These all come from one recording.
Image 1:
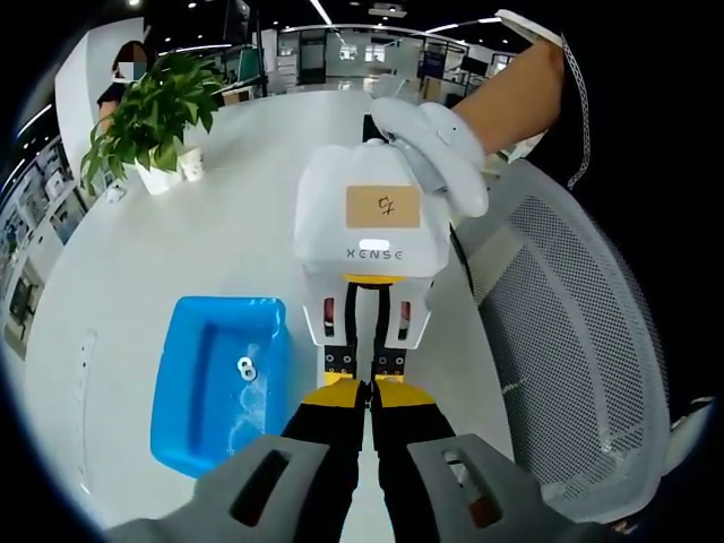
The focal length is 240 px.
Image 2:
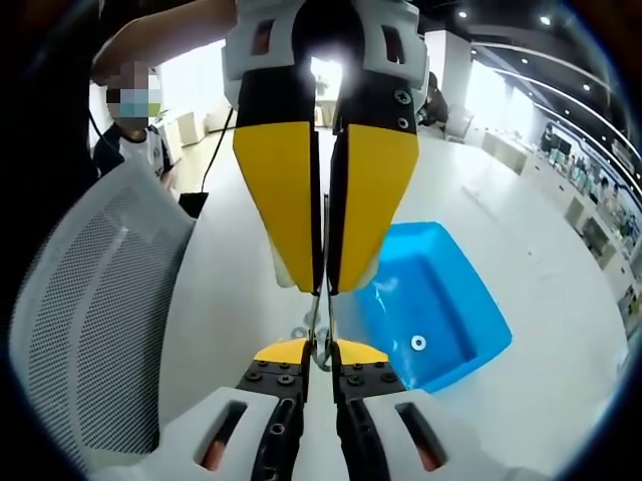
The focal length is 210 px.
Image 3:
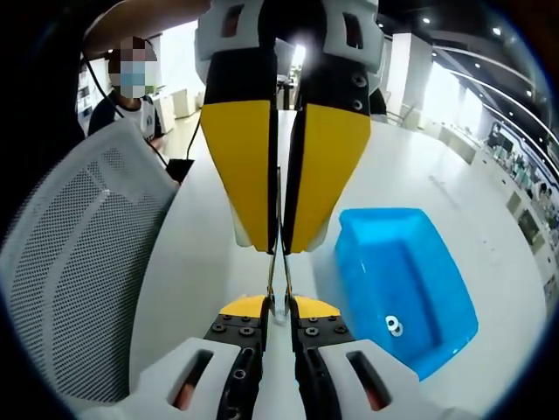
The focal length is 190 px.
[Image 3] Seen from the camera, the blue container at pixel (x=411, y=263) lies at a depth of 18.0 cm.
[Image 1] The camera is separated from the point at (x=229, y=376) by 19.3 cm.
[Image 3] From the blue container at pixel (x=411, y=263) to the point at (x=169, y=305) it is 27.3 cm.
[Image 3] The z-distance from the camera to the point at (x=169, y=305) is 14.2 cm.
